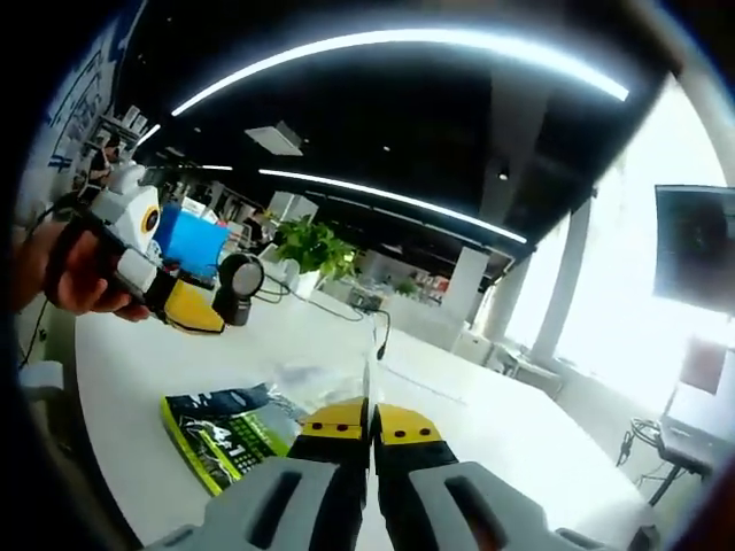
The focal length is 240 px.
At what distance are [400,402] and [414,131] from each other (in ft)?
9.685

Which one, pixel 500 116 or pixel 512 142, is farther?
pixel 512 142

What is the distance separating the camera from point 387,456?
6.5cm

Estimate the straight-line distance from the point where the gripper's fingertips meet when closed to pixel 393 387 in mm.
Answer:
363

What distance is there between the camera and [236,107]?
2666mm

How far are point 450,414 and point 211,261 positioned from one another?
2.646ft

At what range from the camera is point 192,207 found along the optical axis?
517mm

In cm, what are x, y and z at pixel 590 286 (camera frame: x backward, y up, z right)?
(-149.9, -2.8, 177.8)

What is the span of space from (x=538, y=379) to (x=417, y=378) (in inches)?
59.70

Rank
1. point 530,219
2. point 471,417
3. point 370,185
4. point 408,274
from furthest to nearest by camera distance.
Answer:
point 408,274 > point 370,185 > point 530,219 > point 471,417

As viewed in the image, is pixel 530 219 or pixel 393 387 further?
pixel 530 219

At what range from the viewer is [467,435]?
13.29 inches

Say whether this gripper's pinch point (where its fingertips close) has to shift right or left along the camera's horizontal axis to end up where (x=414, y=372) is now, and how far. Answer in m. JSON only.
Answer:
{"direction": "right", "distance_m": 0.073}

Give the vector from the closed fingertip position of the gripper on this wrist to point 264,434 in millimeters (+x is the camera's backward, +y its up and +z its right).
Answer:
(-49, -87, -121)

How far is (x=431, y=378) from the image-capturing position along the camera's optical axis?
600 millimetres

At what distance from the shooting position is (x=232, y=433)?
15.4cm

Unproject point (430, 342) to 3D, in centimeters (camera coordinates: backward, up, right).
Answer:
(-118.1, -29.9, 24.4)

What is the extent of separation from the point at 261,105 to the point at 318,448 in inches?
161.78

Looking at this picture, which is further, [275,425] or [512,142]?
[512,142]

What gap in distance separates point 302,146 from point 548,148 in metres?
3.721

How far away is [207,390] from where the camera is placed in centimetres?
19.8

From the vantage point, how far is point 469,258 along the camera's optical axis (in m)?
5.357

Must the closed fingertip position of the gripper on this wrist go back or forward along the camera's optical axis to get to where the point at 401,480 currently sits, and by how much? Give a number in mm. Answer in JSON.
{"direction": "back", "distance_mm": 73}

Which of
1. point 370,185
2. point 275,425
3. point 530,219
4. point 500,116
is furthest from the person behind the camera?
point 370,185

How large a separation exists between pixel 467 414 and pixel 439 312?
840 millimetres

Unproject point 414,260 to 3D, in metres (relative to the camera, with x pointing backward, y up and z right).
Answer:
(-5.608, 0.535, 0.757)

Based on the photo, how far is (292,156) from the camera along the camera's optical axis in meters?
4.050
